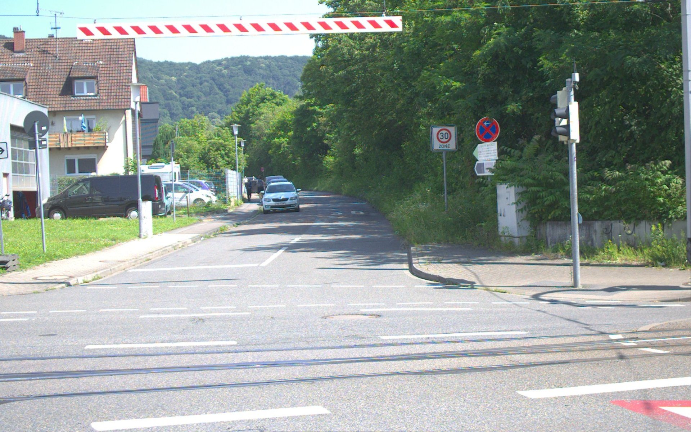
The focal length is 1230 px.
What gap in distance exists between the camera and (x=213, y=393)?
890cm

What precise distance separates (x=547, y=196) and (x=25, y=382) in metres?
15.8

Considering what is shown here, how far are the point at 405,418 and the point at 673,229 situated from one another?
1602 centimetres

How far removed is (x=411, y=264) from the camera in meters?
24.5

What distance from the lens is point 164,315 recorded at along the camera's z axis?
16.3m

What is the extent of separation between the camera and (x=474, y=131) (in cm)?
3393

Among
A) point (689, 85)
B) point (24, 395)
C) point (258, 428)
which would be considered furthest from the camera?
point (689, 85)

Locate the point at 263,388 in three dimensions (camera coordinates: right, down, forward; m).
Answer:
(-0.59, 1.30, 9.11)

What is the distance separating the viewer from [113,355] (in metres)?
11.4

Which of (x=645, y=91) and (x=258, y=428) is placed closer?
(x=258, y=428)

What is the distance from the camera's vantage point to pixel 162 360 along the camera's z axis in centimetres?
1096

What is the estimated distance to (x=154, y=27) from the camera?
2035 cm

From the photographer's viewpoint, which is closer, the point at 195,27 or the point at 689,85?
the point at 195,27

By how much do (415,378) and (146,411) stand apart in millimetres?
2209

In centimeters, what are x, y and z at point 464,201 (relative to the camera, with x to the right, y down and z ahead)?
(311, -26, 3173)

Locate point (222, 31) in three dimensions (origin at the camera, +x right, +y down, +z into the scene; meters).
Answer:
(-2.01, -2.98, 20.49)

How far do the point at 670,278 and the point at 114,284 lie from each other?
31.0ft

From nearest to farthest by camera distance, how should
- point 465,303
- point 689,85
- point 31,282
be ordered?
point 465,303, point 31,282, point 689,85

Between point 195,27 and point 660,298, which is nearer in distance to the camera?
point 660,298

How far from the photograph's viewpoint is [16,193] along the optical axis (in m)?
51.5

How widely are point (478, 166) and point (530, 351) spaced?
21.1m

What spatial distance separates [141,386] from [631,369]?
150 inches

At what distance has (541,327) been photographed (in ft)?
44.2
